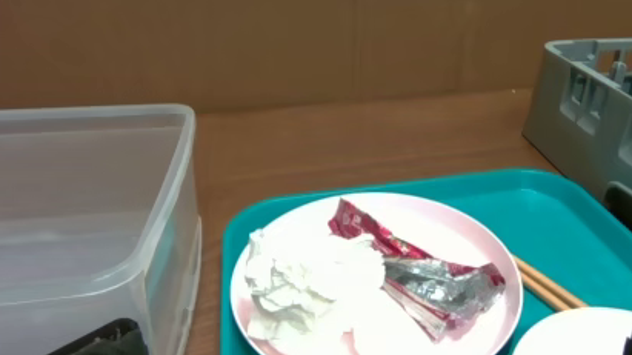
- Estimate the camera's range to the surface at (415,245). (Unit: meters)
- It's 0.377 m away.
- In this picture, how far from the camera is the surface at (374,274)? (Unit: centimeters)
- It's roughly 33.2 cm from the lens.
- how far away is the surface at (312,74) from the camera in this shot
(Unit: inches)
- It's roughly 24.1 in from the lens.
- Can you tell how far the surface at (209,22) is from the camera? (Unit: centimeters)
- Its depth is about 56.7 cm.
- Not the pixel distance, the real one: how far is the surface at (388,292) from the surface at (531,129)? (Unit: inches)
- Roughly 11.7 in in a straight line.
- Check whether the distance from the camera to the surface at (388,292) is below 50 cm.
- yes
